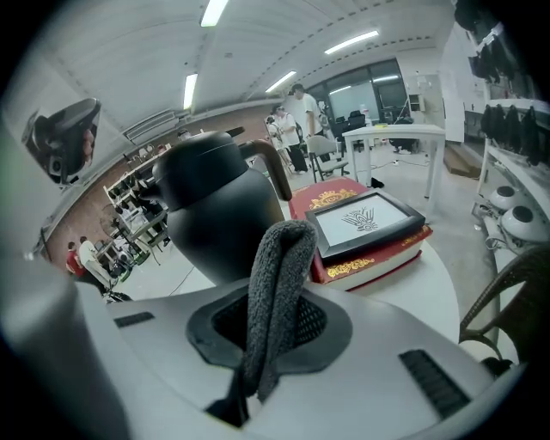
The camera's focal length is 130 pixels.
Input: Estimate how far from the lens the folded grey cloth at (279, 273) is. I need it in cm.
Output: Estimated at 7.2 cm.
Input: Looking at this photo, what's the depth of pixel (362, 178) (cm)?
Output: It's roughly 175.6 cm from the lens.
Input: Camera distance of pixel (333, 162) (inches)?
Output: It's 55.1 in away.
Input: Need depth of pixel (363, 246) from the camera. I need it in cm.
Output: Somewhere near 13.6 cm.
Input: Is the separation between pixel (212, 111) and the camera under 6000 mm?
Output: yes
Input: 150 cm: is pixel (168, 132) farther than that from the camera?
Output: yes
